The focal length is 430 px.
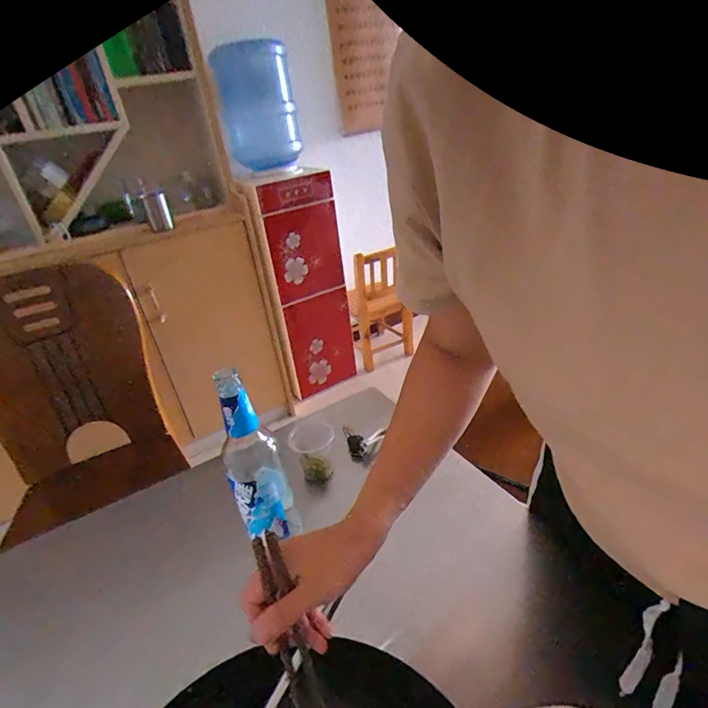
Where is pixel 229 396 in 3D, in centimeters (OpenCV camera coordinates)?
(-12.8, 4.3, 44.2)

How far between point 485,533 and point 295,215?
3.970 ft

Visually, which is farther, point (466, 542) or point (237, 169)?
point (237, 169)

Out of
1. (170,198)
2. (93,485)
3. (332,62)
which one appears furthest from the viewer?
(332,62)

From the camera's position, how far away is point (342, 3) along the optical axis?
1.585 m

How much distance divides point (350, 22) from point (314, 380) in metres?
1.398

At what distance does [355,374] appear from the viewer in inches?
78.11

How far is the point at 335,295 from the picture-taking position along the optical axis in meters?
1.805

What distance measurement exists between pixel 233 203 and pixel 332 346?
0.713 meters

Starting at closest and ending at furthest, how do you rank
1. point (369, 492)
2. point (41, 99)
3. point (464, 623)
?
point (369, 492), point (464, 623), point (41, 99)

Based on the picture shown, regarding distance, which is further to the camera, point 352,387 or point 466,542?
point 352,387

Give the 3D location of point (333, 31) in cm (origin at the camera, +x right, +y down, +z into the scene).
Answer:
(-7.6, -118.8, 157.8)

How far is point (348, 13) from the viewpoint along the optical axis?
161.4 centimetres

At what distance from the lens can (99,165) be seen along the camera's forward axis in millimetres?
1310

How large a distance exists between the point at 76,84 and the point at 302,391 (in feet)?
4.007

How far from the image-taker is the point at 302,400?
1831 millimetres

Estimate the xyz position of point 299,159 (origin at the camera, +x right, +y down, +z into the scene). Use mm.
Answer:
(-197, -702, 1547)

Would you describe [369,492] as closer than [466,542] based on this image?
Yes

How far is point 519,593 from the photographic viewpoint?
2.287ft

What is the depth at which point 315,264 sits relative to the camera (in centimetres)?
166.1

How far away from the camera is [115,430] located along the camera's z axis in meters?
1.069

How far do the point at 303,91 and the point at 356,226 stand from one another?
0.494 meters

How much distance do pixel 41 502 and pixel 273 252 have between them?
3.218 ft
